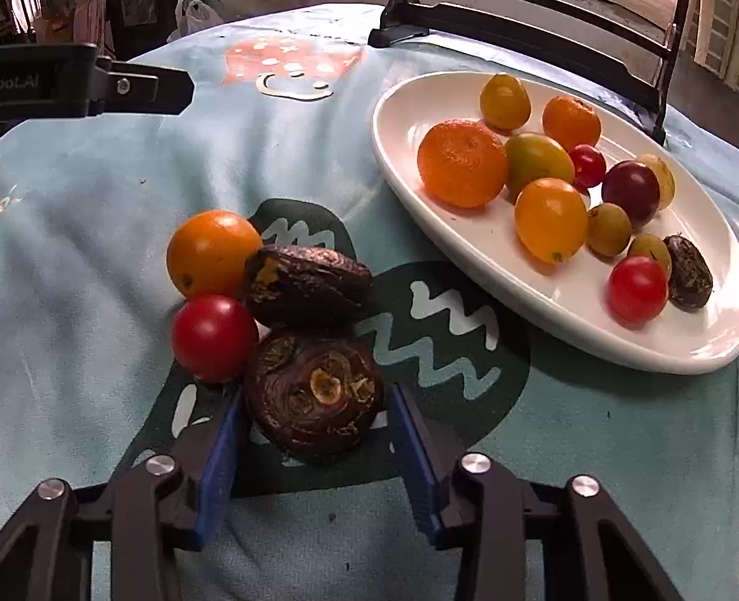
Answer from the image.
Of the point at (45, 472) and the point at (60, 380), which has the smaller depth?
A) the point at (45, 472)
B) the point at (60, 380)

A

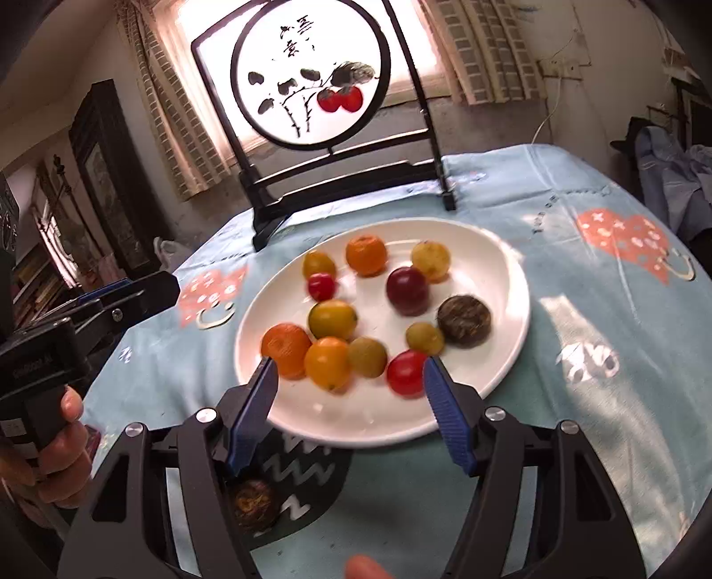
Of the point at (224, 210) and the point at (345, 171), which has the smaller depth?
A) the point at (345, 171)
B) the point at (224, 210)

A

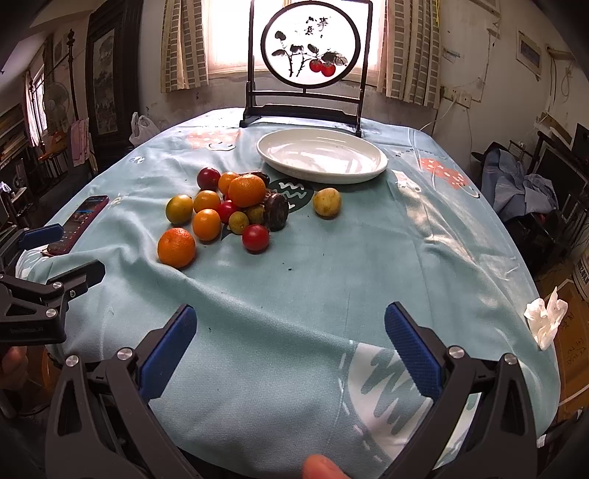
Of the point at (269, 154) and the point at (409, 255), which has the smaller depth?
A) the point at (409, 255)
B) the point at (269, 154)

A

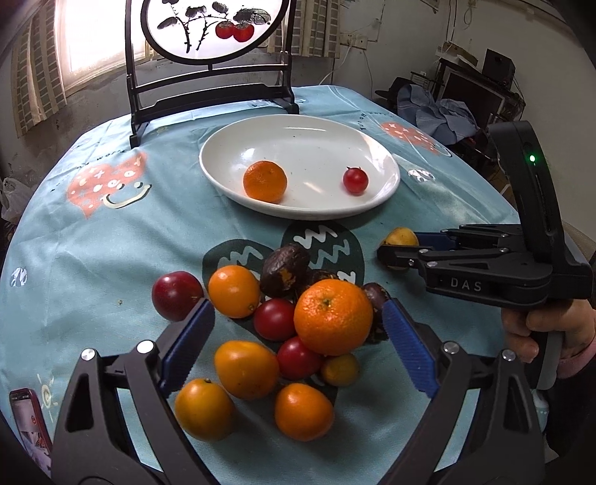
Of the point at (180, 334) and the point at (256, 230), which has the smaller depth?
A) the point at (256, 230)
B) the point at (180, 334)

B

